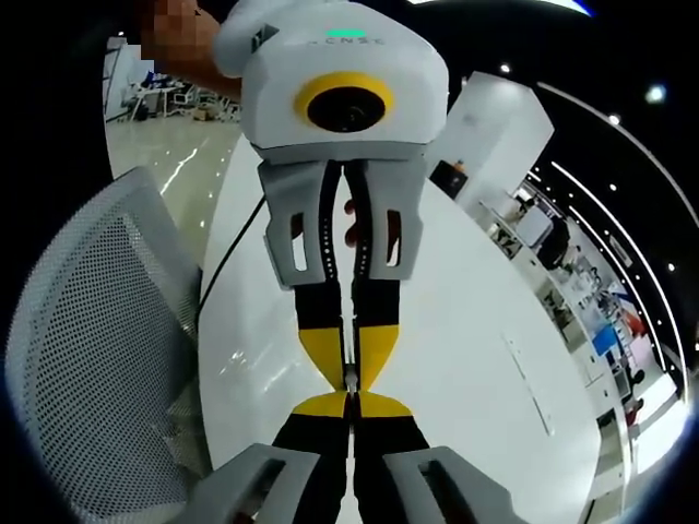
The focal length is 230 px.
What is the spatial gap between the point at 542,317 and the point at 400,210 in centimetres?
100.2

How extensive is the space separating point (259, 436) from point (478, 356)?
0.390 meters

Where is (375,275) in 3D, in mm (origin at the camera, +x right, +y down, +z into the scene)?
(14, -3, 128)

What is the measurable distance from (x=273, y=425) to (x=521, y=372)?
20.74 inches

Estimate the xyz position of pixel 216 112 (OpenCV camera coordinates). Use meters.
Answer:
(-2.899, -3.701, 3.491)

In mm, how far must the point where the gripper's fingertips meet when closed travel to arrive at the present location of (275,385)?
134

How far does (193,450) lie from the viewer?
5.74 inches

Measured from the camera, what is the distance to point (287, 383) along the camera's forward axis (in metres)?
0.223

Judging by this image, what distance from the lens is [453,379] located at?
0.318m

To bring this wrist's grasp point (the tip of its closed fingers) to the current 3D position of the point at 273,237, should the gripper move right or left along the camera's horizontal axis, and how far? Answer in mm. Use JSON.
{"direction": "left", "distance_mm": 52}

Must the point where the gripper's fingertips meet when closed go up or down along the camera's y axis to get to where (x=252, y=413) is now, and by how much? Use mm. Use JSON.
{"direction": "down", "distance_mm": 71}

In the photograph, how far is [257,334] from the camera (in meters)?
0.246

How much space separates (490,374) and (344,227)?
1.370 feet

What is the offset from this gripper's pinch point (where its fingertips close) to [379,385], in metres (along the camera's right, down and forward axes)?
(0.026, 0.073, 0.138)

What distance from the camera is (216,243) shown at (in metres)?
0.305

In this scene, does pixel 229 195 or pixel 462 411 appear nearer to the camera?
pixel 462 411

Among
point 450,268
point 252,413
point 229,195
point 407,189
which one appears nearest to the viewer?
point 407,189

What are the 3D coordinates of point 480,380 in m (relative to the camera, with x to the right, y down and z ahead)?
(0.230, 0.174, 0.339)

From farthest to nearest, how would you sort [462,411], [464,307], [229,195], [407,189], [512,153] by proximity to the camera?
[512,153], [464,307], [229,195], [462,411], [407,189]

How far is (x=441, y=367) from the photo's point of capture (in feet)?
1.071

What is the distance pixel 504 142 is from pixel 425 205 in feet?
8.249

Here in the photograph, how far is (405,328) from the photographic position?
35.2 cm

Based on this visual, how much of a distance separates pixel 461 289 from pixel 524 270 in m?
2.583

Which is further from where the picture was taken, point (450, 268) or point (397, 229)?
point (450, 268)

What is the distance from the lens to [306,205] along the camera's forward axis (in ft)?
0.379

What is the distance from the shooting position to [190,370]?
0.204 metres
